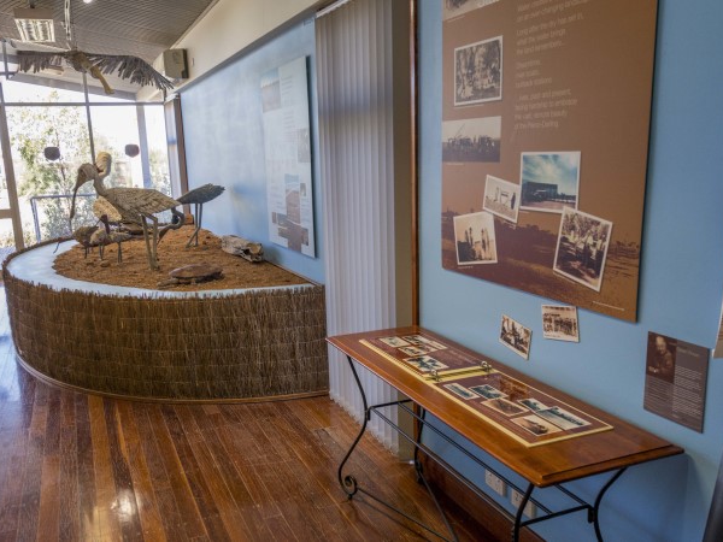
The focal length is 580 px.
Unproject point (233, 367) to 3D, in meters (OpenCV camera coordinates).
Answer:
(-0.81, 0.61, 3.65)

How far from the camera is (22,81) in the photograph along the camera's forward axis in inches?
285

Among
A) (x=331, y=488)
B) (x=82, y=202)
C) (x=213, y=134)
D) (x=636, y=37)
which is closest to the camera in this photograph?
(x=636, y=37)

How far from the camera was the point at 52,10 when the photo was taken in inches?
204

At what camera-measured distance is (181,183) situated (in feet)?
25.1

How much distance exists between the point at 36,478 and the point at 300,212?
221 centimetres

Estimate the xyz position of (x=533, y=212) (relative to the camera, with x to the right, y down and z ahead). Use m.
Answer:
(0.57, -0.20, 1.99)

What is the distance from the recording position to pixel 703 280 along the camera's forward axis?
5.02ft

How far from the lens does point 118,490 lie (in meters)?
2.73

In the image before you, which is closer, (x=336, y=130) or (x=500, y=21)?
(x=500, y=21)

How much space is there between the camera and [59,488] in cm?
275

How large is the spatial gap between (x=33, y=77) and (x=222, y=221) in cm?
358

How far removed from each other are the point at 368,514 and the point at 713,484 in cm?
142

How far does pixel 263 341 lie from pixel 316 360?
0.37 m

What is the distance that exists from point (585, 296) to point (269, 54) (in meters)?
3.29

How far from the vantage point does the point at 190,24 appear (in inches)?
235

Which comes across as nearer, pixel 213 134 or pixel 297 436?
pixel 297 436

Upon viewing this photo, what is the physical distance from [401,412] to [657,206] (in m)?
1.71

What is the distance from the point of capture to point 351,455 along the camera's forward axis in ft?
9.99

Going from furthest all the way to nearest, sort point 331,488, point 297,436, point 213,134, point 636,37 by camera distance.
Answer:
point 213,134
point 297,436
point 331,488
point 636,37

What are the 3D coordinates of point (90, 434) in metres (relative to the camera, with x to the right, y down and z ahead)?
(-1.57, 0.95, 3.31)

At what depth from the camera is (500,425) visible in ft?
5.57

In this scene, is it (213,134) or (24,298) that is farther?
(213,134)
